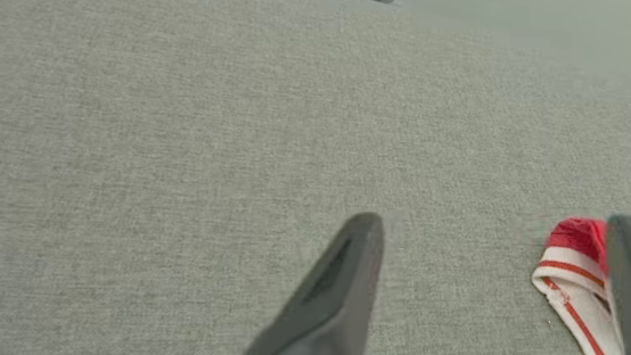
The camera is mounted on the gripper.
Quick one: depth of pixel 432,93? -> 0.308 m.
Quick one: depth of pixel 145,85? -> 0.269 m.
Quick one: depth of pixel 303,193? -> 0.234 m.
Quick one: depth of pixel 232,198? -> 0.227 m.
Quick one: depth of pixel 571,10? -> 0.718 m.
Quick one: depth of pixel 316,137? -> 0.260 m.
